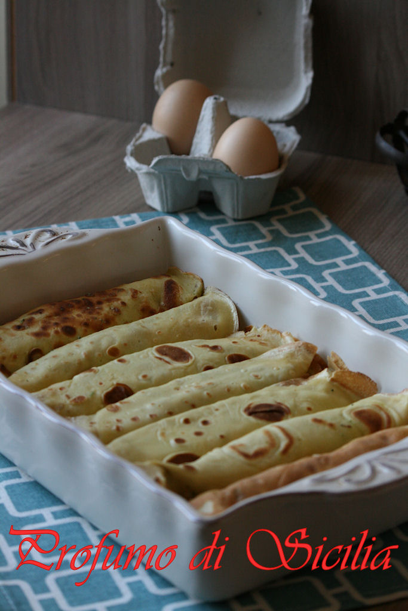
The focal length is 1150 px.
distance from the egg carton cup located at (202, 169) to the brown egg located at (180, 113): 8.1 cm.
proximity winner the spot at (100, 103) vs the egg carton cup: The egg carton cup.
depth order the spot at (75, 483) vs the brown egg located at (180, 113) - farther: The brown egg located at (180, 113).
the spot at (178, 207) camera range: 74.7 cm.
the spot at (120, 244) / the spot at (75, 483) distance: 16.6 cm.
